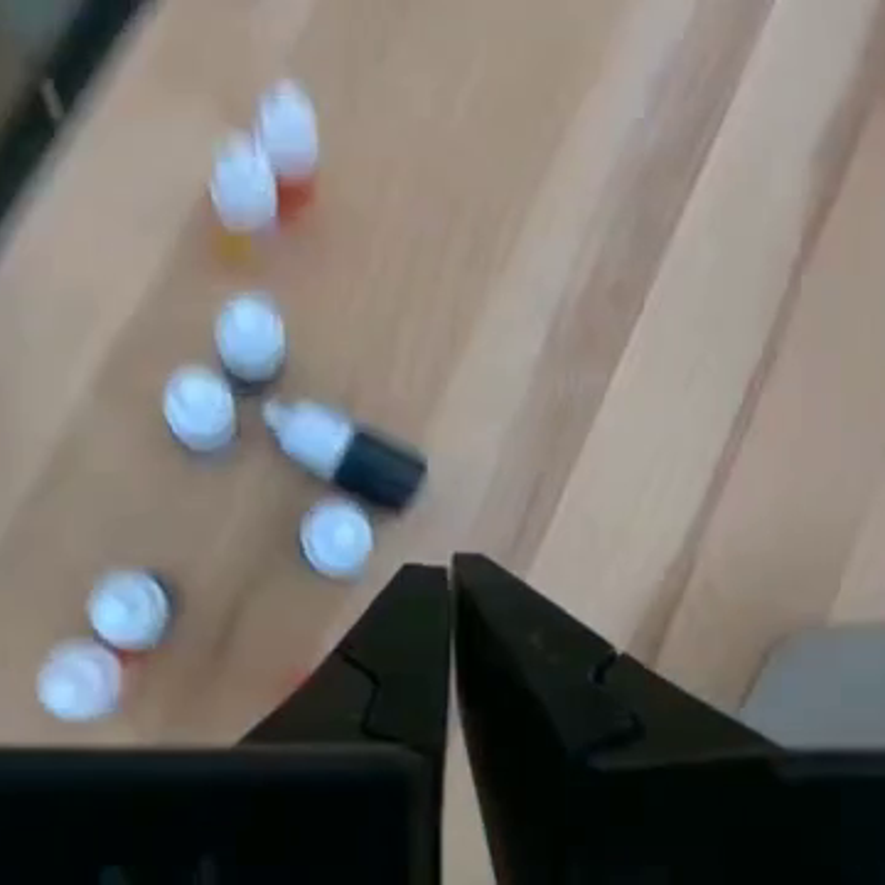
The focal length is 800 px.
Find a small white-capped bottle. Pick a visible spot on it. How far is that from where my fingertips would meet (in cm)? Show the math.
Where the fingertips would meet: pixel (450, 582), depth ≈ 10.9 cm
Small white-capped bottle: pixel (239, 175), depth ≈ 20.3 cm
Ahead = object depth − fingertip depth = 20.3 − 10.9 = 9.4 cm
Right of the fingertips ≈ -4.5 cm
Down from the fingertips ≈ -8.8 cm
Straight-line distance = √(ahead² + right² + down²) = √(9.4² + (-4.5)² + (-8.8)²) = 13.6 cm
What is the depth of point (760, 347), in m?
0.26
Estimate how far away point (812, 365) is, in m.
0.26
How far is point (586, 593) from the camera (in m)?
0.24
